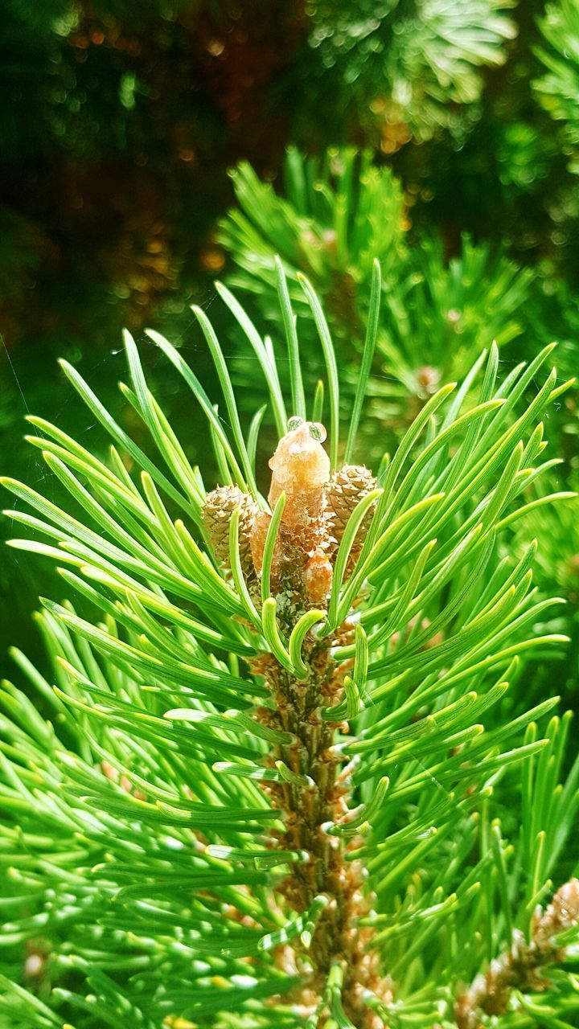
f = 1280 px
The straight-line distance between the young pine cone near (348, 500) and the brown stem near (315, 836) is 5cm.
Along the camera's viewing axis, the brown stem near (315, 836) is 20cm out.
